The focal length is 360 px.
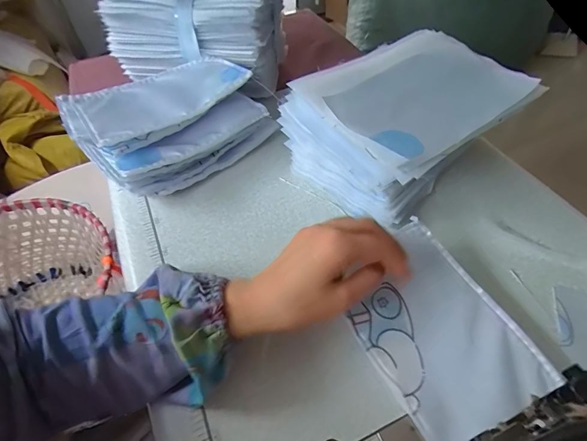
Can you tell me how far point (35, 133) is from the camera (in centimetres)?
132.2

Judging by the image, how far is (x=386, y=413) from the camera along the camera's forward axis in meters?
0.298

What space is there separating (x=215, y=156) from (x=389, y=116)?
235mm

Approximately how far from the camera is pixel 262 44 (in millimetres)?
516

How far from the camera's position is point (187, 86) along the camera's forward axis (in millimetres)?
504

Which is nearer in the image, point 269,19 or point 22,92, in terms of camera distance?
point 269,19

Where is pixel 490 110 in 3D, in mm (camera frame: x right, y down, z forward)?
(204, -113, 373)

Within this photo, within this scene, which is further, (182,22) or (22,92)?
(22,92)

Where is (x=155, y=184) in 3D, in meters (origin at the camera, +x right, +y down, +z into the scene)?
(-0.173, -0.045, 0.452)

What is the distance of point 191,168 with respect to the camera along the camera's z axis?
47.1 cm

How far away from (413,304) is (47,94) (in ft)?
5.768

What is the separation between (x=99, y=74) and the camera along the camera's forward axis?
703mm

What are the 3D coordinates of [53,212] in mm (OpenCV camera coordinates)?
(-535, -17, 803)

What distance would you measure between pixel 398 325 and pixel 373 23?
6.120ft

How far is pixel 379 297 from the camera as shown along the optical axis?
0.344m

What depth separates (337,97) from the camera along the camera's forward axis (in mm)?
379

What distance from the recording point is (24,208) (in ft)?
2.589

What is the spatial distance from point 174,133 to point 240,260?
182 mm

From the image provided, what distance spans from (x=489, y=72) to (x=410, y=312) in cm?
28.9

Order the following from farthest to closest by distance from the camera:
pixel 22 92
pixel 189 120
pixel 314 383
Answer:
pixel 22 92, pixel 189 120, pixel 314 383

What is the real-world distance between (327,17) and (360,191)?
8.229ft

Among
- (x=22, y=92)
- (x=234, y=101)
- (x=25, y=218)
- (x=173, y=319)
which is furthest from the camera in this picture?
(x=22, y=92)

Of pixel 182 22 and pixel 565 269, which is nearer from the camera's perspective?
pixel 565 269
